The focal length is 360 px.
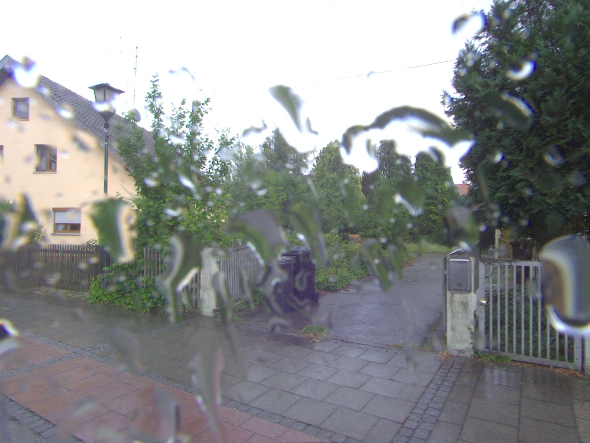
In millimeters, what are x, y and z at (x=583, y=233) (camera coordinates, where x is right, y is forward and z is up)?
(3349, 4023, -129)

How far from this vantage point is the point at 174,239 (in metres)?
6.61

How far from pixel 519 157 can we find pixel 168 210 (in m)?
6.06

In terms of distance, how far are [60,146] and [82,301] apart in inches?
456

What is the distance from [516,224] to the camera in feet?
15.3

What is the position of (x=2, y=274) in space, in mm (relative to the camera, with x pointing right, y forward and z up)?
(-7551, 9783, -1335)

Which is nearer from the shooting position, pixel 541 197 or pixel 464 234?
pixel 541 197

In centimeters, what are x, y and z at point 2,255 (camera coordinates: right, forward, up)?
(-759, 986, -86)

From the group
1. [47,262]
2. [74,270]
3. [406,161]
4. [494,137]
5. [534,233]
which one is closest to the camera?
[494,137]

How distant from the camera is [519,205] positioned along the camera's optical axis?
4237 mm

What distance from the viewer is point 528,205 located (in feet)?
13.4

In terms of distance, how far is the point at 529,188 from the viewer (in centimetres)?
388

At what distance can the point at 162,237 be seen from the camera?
265 inches

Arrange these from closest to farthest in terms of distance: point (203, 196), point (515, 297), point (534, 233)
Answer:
point (534, 233)
point (515, 297)
point (203, 196)

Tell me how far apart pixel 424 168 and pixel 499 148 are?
3707 cm

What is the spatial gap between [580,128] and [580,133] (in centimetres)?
8

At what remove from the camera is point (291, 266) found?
20.9 feet

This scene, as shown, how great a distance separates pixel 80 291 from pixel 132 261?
77.7 inches

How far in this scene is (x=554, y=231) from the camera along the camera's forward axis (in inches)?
174

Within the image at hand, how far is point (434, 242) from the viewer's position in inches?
1205

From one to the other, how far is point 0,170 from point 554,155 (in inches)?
815

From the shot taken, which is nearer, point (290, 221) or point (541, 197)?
point (541, 197)

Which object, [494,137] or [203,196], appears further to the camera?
[203,196]
